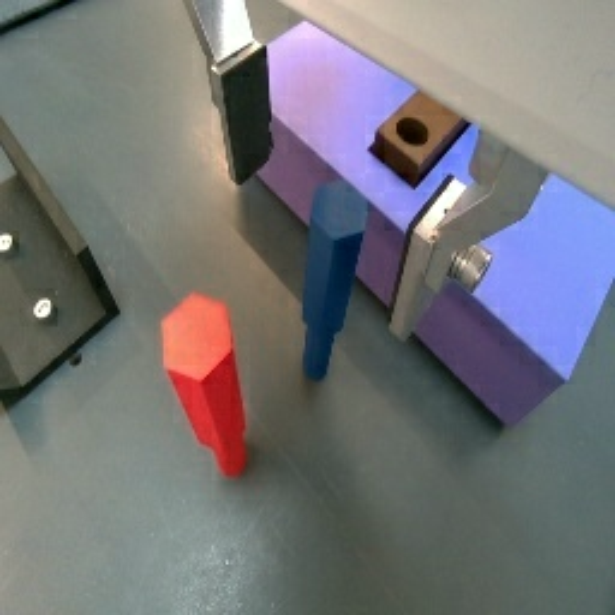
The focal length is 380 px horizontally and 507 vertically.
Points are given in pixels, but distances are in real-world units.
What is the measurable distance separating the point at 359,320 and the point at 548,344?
10.0 centimetres

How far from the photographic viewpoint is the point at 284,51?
0.251 meters

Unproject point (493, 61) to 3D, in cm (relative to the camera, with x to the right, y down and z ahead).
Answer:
(3.3, -3.1, 6.3)

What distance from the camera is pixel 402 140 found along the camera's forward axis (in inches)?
8.81

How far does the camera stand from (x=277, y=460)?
0.644 feet

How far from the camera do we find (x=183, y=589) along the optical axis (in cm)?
17.0

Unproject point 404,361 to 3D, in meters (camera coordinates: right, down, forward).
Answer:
(0.062, 0.024, 0.223)

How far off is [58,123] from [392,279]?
0.892 feet

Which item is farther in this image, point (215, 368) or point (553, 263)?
point (553, 263)

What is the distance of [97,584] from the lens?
16.9 cm

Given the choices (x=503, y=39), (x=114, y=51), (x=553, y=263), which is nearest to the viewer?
(x=503, y=39)

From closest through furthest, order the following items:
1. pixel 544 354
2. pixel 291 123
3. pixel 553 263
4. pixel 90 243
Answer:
pixel 544 354 < pixel 553 263 < pixel 291 123 < pixel 90 243

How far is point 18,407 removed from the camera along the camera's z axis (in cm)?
20.0

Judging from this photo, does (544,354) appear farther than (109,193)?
No

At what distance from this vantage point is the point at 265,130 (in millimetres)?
172

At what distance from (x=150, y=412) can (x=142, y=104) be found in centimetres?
20.2

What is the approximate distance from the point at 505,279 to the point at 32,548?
24.6 cm

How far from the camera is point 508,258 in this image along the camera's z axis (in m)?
0.189

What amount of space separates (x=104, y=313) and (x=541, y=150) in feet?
0.724

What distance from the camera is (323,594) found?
17.3cm

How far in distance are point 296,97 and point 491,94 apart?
0.185m

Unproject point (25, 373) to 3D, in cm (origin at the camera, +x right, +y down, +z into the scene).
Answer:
(-14.9, 2.7, 20.1)

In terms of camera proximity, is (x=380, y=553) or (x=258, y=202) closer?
(x=380, y=553)
